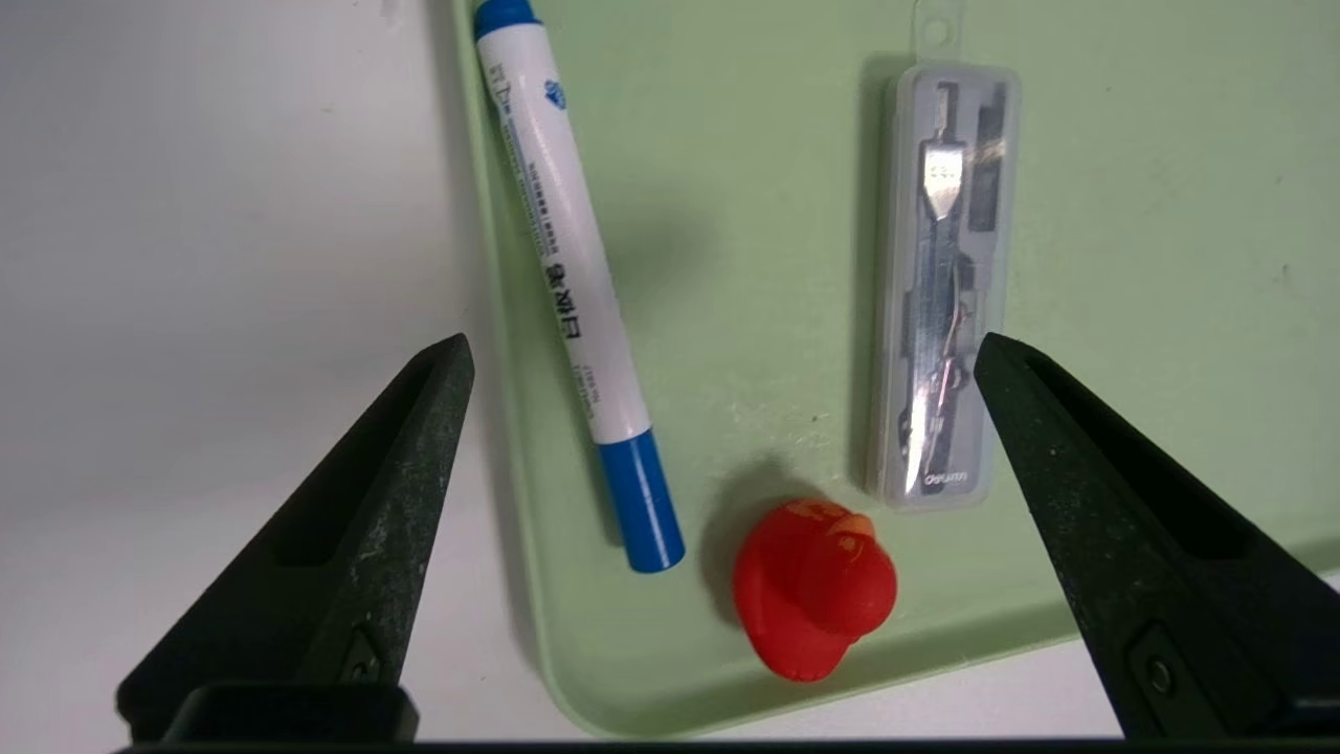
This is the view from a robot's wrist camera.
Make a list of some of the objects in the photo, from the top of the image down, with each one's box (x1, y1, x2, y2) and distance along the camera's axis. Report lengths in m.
green tray: [455, 0, 1340, 736], 0.224 m
blue and white marker: [475, 0, 685, 573], 0.157 m
red rubber duck: [733, 498, 897, 682], 0.174 m

